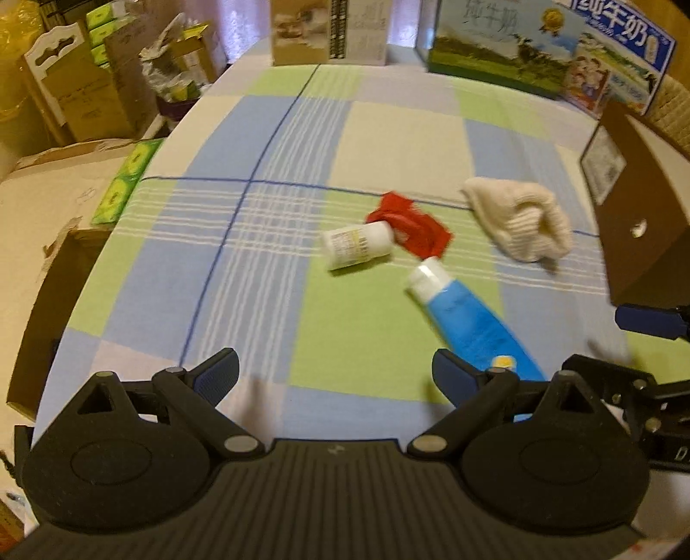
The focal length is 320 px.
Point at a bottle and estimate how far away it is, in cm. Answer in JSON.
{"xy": [358, 244], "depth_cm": 22.1}
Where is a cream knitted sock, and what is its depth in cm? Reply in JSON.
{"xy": [523, 216], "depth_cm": 22.0}
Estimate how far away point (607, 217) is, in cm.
25.3
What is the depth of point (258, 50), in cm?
47.7
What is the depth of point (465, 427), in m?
0.066
